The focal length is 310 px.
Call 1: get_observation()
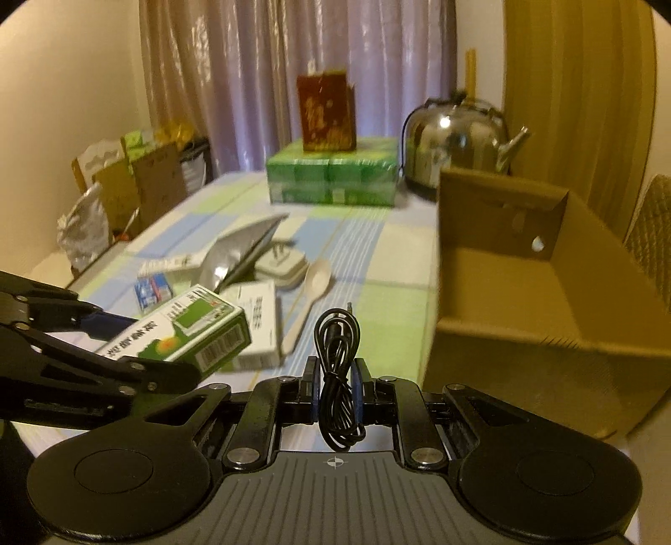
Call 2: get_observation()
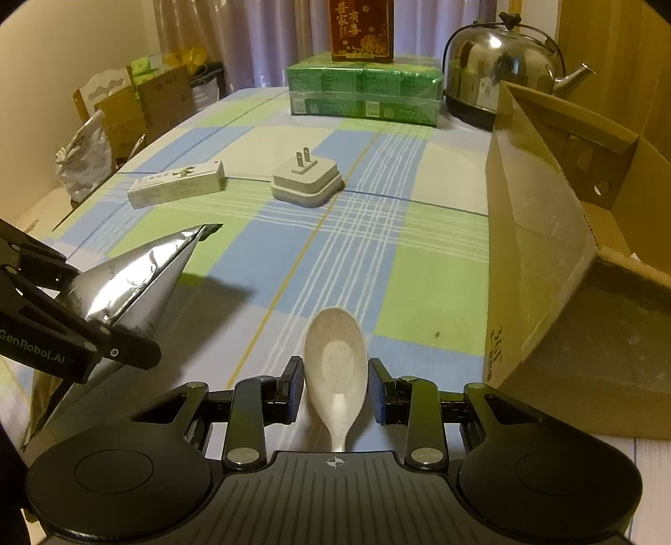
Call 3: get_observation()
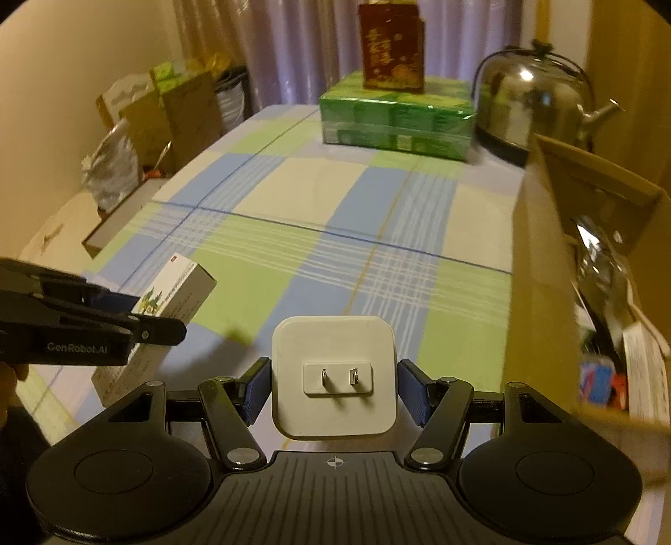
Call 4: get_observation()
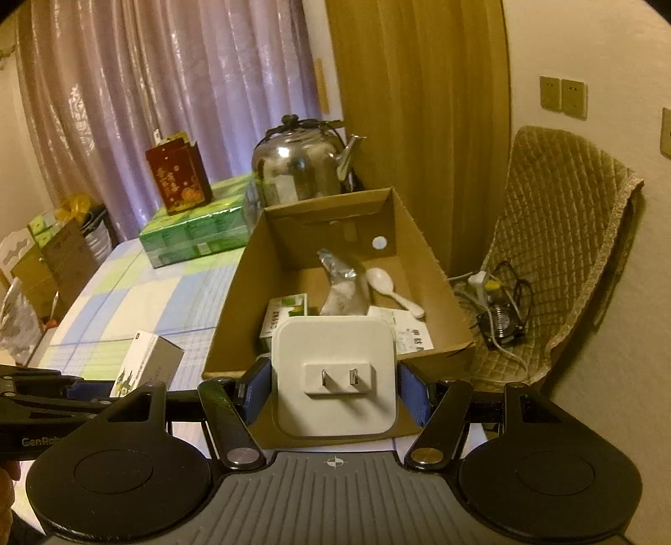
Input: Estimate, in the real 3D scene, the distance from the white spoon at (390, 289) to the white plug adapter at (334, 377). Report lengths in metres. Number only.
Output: 0.35
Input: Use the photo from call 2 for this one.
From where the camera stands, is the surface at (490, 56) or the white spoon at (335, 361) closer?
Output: white spoon at (335, 361)
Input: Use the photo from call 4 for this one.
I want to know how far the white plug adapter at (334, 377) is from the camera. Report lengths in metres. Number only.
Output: 0.13
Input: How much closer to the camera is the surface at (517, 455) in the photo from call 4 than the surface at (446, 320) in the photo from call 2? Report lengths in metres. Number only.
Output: 0.17
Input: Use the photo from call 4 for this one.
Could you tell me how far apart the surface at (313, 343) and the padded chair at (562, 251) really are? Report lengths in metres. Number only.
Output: 0.69
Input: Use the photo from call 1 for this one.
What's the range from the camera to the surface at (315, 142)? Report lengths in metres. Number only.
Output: 0.60
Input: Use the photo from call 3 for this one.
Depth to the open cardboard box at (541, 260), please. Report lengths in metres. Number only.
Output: 0.21
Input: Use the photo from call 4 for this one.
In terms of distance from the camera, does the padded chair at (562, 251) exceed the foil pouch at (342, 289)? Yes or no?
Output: yes
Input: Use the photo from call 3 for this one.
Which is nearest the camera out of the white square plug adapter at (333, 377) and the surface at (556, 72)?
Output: white square plug adapter at (333, 377)
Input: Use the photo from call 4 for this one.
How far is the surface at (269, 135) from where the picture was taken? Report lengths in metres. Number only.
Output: 0.68
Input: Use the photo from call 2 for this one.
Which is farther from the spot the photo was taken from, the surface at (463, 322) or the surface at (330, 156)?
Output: surface at (330, 156)
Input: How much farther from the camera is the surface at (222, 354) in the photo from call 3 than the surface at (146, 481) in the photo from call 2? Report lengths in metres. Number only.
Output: 0.24
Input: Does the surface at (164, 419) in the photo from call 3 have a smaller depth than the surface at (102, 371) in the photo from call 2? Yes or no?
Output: yes
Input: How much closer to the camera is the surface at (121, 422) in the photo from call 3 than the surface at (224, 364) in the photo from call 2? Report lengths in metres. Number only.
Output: 0.14
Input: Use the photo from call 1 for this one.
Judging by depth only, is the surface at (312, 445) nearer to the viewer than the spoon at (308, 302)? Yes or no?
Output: yes
